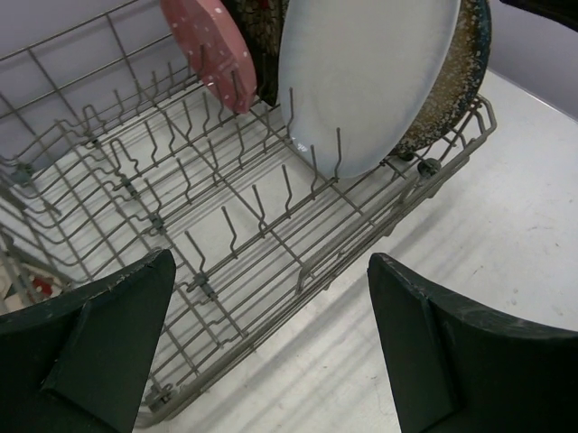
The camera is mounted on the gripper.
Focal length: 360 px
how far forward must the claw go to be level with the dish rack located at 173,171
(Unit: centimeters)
The dish rack located at 173,171: 30.6 cm.

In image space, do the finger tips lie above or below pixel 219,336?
In the image, the finger tips are above pixel 219,336.

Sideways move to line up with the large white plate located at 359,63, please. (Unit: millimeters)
It's 86 mm right.

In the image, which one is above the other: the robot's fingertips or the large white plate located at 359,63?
The large white plate located at 359,63 appears above the robot's fingertips in the image.

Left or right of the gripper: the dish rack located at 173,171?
Left, that's it.

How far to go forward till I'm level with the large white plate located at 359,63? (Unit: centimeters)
Still 28.8 cm.

